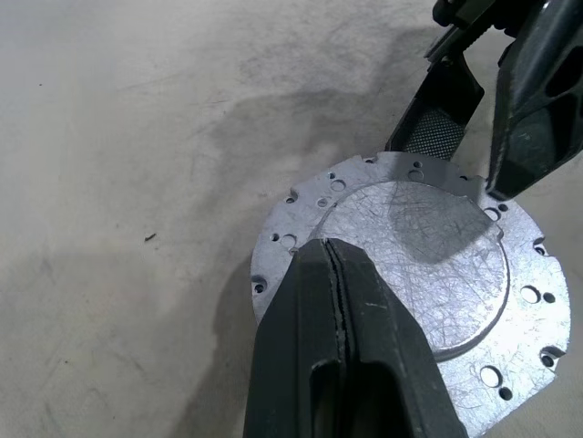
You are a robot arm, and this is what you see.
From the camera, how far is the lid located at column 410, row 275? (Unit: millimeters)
105 millimeters, roughly.
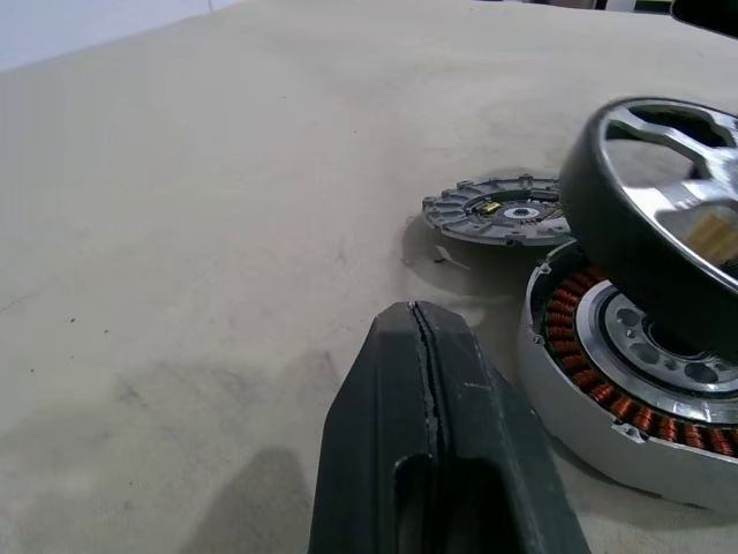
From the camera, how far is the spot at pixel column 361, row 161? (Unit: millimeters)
250 millimeters, roughly.
